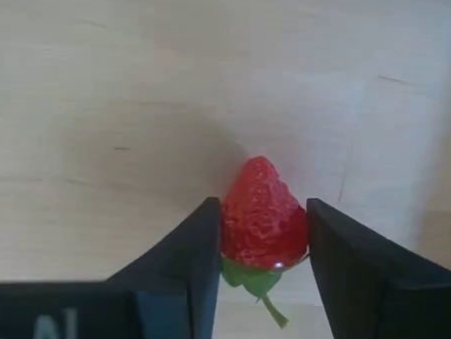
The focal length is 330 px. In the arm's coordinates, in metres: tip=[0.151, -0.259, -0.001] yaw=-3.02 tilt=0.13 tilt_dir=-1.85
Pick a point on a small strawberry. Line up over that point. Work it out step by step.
Small strawberry: at (264, 229)
Spot straight below the gripper: (265, 222)
Error right in the image ~ -0.002 m
Error up in the image ~ 0.002 m
Image right, in the arm's axes = (cos(yaw), sin(yaw)) = (cos(-3.02), sin(-3.02)) = (-0.993, -0.121)
Image up, in the arm's axes = (-sin(yaw), cos(yaw)) = (0.121, -0.993)
Move = error right * image right + error up * image up = -0.002 * (-0.993, -0.121) + 0.002 * (0.121, -0.993) = (0.002, -0.002) m
New position = tip + move = (0.151, -0.259) + (0.002, -0.002) = (0.153, -0.261) m
Length of the move = sqrt(0.002**2 + (-0.002)**2) = 0.003 m
Lined up to begin with (within 0.02 m)? 0.003 < 0.02, so yes
